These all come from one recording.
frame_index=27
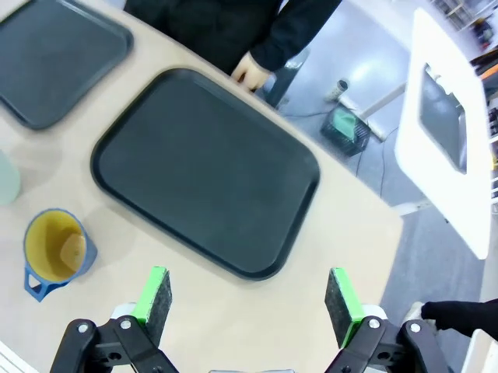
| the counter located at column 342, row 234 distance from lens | 52.1 centimetres. |
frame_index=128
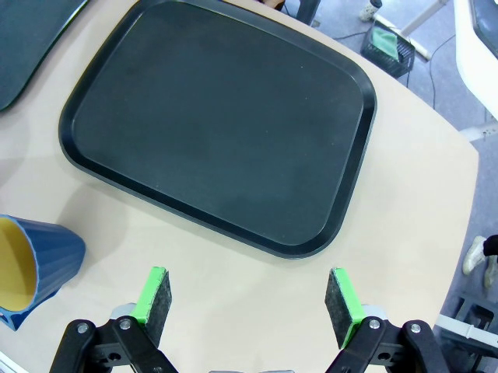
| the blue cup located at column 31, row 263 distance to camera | 22.7 centimetres. |
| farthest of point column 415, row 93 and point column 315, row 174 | Point column 415, row 93. |
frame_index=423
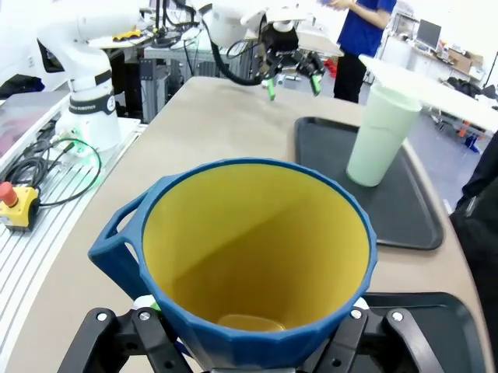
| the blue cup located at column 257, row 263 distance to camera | 15.3 centimetres. |
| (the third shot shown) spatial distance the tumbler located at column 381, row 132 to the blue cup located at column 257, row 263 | 34.0 centimetres. |
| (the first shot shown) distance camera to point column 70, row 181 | 36.4 centimetres. |
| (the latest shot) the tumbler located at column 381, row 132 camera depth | 39.4 centimetres. |
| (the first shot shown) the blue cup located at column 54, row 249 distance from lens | 30.7 centimetres. |
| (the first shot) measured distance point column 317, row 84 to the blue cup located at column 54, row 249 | 188.6 centimetres. |
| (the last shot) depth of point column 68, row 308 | 25.2 centimetres. |
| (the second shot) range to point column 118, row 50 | 29.3 centimetres. |
